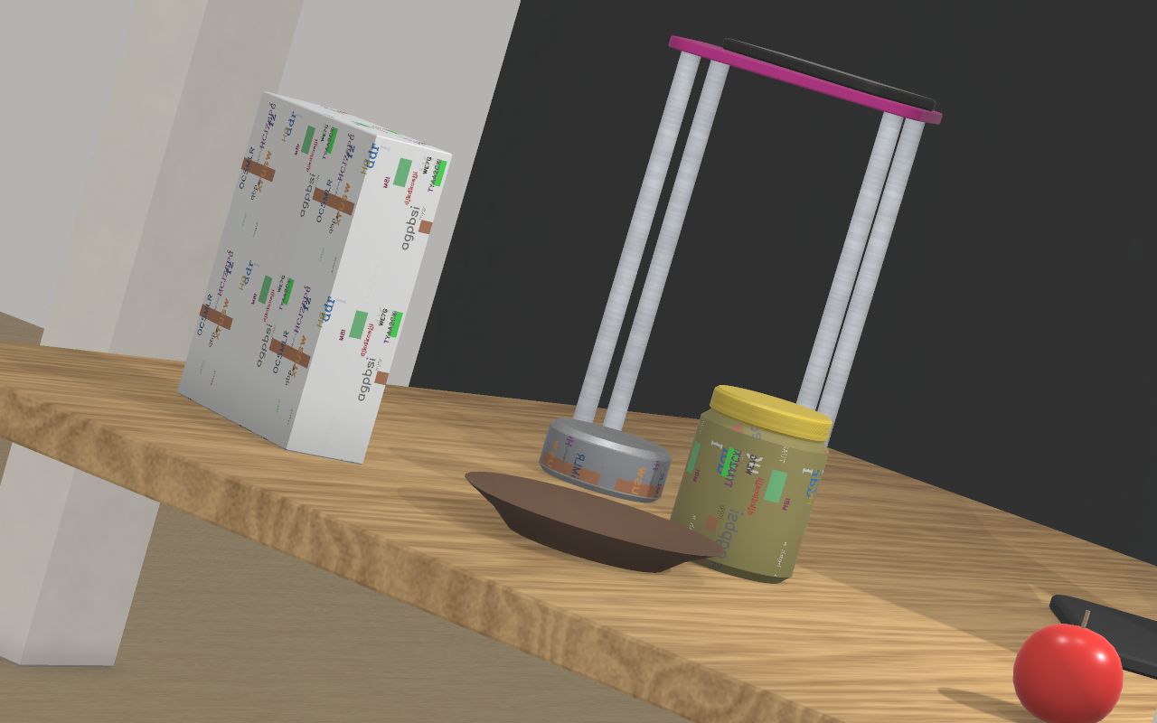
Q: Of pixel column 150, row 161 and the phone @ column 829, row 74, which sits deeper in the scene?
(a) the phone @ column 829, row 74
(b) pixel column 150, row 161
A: (b) pixel column 150, row 161
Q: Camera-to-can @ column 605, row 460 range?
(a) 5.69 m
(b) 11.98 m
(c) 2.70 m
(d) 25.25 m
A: (c) 2.70 m
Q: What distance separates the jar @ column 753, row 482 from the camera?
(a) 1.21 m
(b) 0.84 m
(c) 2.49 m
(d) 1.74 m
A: (c) 2.49 m
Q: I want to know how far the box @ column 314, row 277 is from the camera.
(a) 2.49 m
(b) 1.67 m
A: (a) 2.49 m
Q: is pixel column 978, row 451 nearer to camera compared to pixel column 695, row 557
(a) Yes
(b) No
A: (b) No
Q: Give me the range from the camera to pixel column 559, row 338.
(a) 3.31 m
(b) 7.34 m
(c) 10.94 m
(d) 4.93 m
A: (b) 7.34 m
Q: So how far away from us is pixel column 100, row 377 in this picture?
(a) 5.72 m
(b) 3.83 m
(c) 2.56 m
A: (c) 2.56 m
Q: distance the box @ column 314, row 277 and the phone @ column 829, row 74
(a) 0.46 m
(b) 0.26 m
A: (a) 0.46 m
